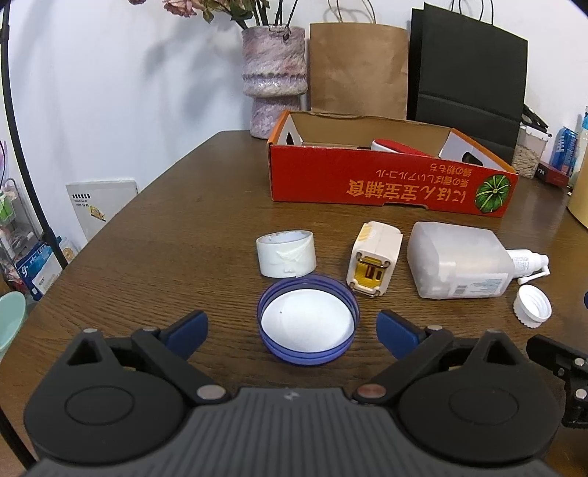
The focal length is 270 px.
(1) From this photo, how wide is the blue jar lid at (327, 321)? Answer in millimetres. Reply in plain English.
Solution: To fit around the blue jar lid at (327, 321), the fingers should spread 67 mm.
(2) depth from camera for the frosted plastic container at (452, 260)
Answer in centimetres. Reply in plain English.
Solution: The frosted plastic container at (452, 260) appears at a camera distance of 17.6 cm.
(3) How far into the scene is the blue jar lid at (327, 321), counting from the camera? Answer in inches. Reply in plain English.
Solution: The distance from the camera to the blue jar lid at (327, 321) is 6.7 in.
